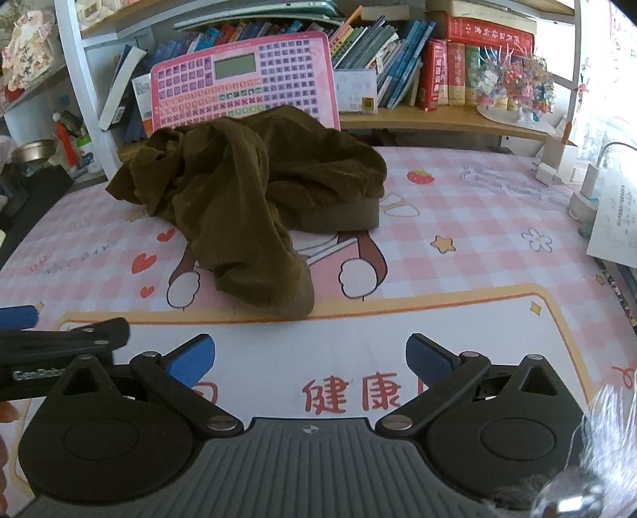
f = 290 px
Query: distance camera the spot at x=275, y=314
Use cm. No need to be exact.
Result: 24 cm
Query: Estimate depth: the spot at x=254, y=53. Use cm. No need to be exact.
Result: 40 cm
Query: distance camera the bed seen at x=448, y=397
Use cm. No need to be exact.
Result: not in view
Query: Locate the bookshelf and estimate the distance from the camera (cm).
Result: x=402, y=75, 44 cm
